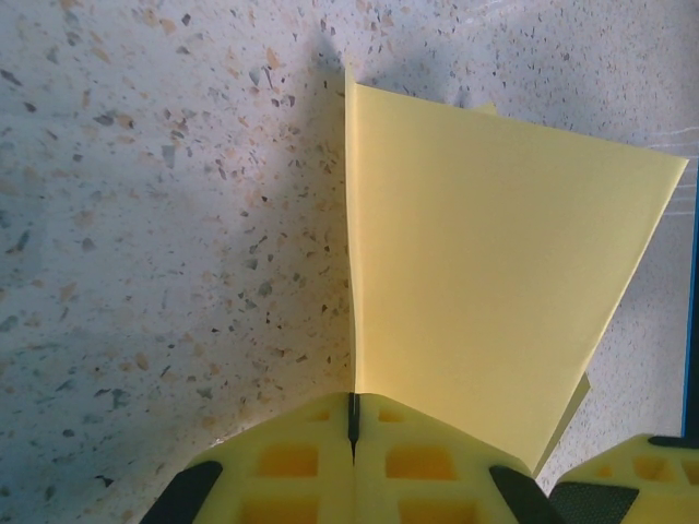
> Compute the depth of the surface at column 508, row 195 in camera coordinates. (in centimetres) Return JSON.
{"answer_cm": 12.3}
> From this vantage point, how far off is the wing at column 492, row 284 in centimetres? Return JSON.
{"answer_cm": 12.5}
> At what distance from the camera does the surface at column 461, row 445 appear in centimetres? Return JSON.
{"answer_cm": 6.8}
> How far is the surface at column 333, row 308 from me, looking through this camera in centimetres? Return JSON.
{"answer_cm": 11.5}
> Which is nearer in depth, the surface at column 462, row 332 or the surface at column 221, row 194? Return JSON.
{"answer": "surface at column 221, row 194"}
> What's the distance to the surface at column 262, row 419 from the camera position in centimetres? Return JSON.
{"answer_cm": 10.1}
